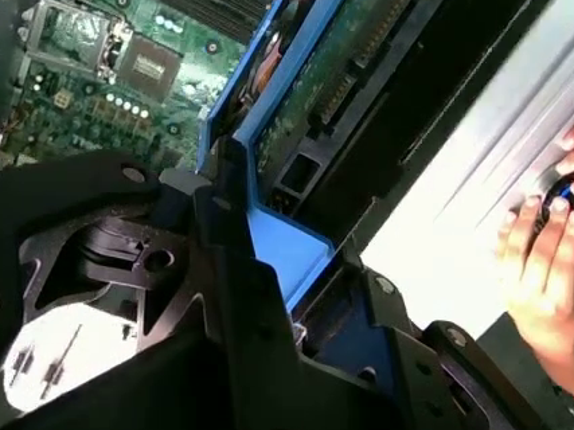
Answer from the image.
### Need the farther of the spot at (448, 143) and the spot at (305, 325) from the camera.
spot at (448, 143)

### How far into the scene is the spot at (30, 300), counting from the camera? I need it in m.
0.088

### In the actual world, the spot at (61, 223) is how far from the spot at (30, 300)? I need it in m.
0.015

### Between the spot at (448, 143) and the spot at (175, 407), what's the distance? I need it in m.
0.453

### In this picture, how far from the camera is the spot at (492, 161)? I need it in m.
0.496

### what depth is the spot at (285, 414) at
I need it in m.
0.070

